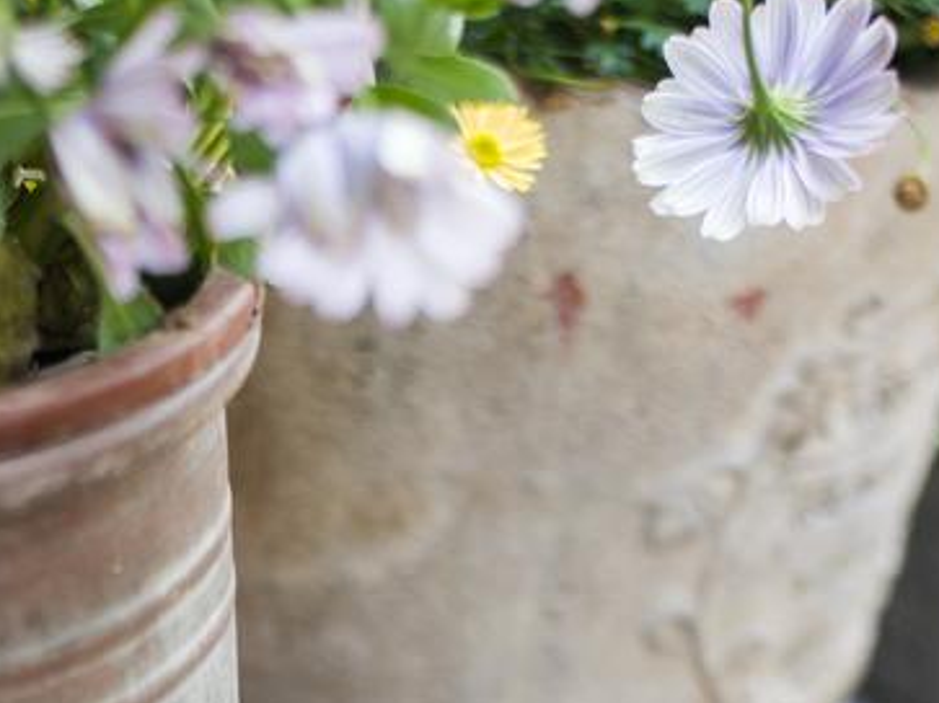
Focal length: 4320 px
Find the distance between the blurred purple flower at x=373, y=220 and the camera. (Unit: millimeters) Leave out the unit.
761
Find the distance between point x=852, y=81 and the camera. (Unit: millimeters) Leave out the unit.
849
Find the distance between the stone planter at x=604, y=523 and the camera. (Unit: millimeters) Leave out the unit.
1080
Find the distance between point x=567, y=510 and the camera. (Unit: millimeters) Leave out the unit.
1076
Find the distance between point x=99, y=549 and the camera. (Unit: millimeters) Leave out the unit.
815
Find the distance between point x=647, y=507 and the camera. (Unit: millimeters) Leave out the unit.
1078
